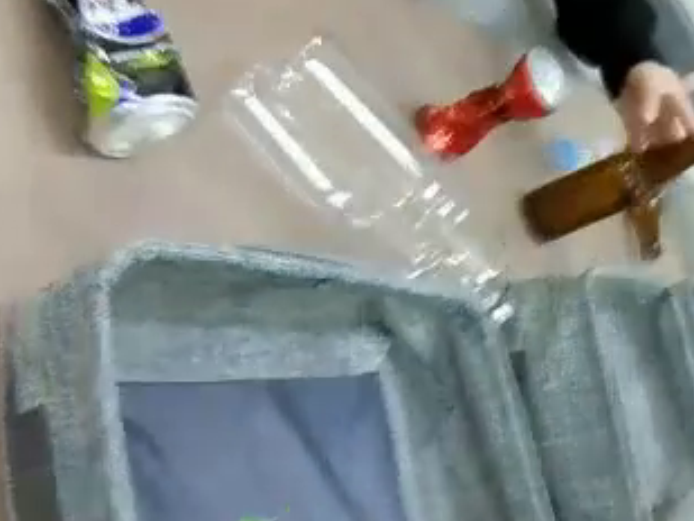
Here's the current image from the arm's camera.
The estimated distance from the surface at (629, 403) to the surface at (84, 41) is 59 centimetres.
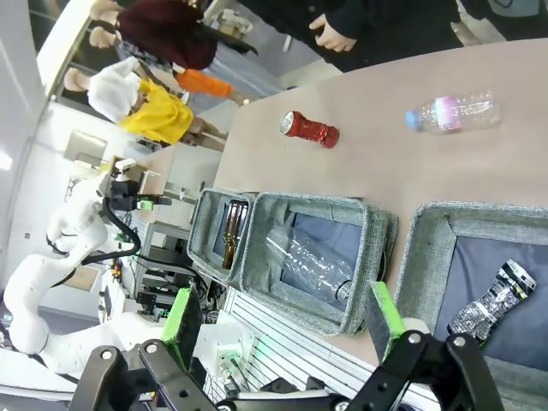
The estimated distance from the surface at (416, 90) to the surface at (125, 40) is 180 centimetres.
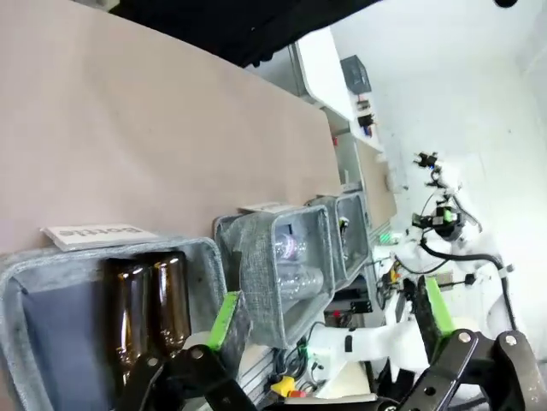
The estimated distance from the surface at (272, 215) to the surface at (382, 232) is 207 centimetres.
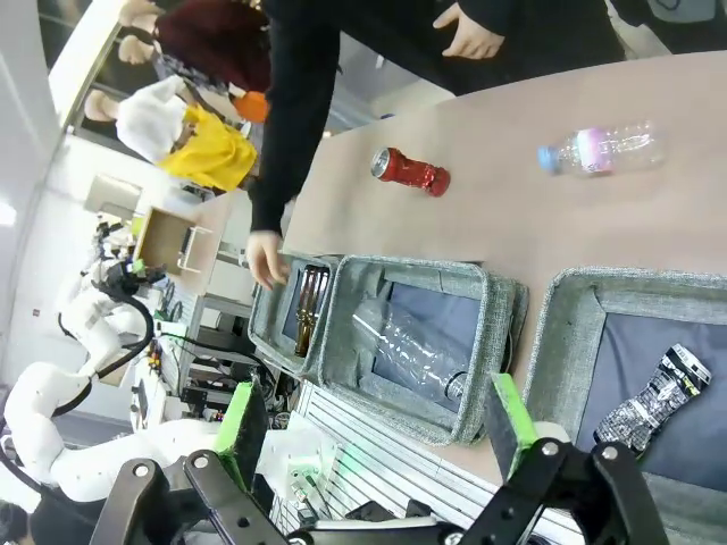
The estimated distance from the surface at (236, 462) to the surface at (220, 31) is 193 centimetres.
